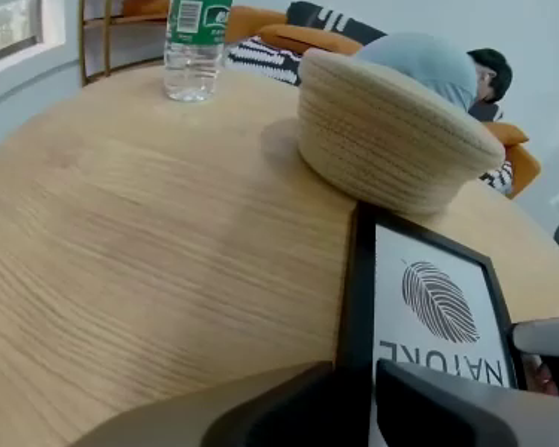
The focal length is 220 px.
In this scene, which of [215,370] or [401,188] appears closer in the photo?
[215,370]

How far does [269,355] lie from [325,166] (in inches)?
6.14

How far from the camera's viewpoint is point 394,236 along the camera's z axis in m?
0.151

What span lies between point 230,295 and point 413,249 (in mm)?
127

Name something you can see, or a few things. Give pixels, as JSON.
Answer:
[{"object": "green label", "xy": [199, 2]}]

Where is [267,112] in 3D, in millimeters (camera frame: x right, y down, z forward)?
(-20, -143, 291)

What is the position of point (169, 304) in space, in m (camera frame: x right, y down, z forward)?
(-0.059, 0.040, 0.115)

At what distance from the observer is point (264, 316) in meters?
0.117

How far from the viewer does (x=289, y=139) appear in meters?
0.251

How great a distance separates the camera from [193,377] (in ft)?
0.303

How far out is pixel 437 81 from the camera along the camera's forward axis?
55.2cm

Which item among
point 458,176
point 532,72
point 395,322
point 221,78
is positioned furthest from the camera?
point 532,72

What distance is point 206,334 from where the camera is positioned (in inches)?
4.16

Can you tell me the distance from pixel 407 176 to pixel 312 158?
87 mm

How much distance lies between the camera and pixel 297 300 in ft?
0.409

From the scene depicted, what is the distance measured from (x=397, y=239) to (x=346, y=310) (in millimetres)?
67

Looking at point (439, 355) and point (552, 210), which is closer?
point (439, 355)

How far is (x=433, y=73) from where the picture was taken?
1.804 feet
